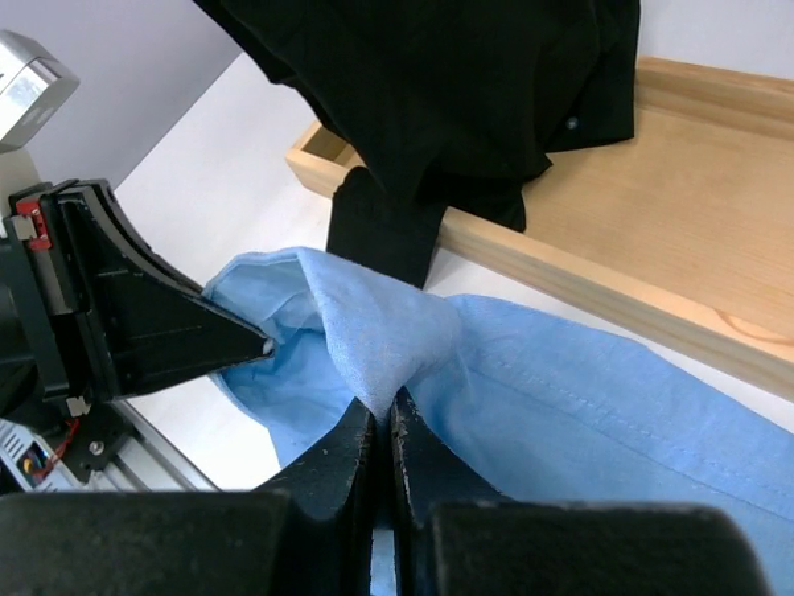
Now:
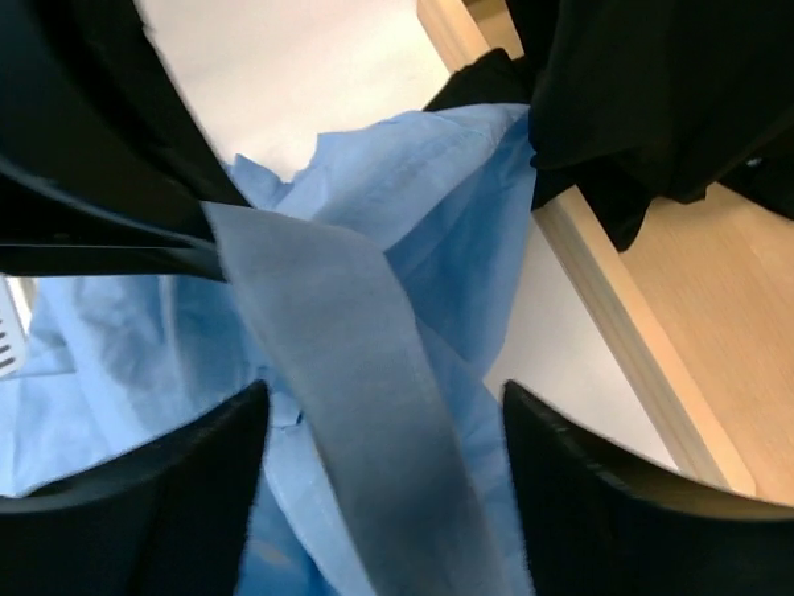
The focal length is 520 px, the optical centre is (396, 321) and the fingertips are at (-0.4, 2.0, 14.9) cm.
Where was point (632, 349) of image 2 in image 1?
[566, 284]
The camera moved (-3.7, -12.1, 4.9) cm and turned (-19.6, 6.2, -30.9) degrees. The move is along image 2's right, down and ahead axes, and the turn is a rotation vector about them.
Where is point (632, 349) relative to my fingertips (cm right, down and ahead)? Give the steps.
In image 1: (566, 284)
Lens distortion: small
Corrected for the turn = (566, 284) rotated by (19.6, -6.2, 30.9) degrees = (558, 191)
Parallax in y = 191 - 349 = -158 px
Pixels from centre = 191 - 321 = -130 px
Depth = (focal length · move down - pixels from centre · move ahead) / parallax = (520 · (-12.1) - (-130) · 4.9) / (-158) = (-6292 - (-637)) / (-158) = -5655 / (-158) = 35.8 cm
Right of the camera ≈ 16.4 cm
Down from the camera ≈ 1.9 cm
From the fingertips = (right, down, depth) - fingertips = (16.4, 1.9, 35.8) - (-0.4, 2.0, 14.9) = (16.8, -0.1, 20.9) cm
Between the fingers? no
